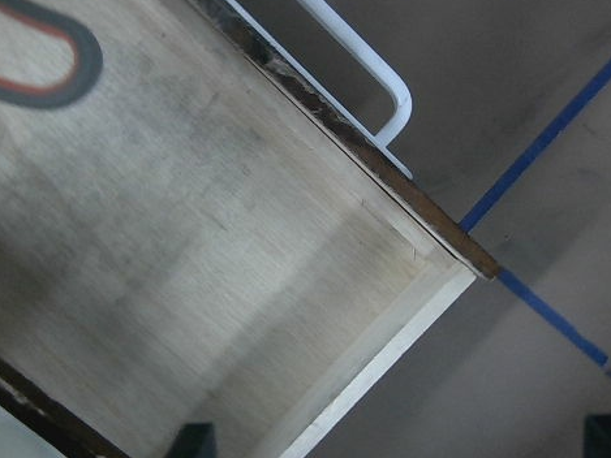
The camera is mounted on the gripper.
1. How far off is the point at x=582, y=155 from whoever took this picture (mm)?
The depth is 426 mm.
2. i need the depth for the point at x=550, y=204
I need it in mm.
It's 436 mm away.
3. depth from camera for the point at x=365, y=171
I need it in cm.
I'd say 27.9 cm.
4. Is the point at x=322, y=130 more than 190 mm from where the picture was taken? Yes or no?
yes
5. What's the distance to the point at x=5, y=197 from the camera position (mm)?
Roughly 347 mm from the viewpoint.
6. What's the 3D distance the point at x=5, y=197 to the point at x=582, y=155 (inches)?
About 14.9 in.
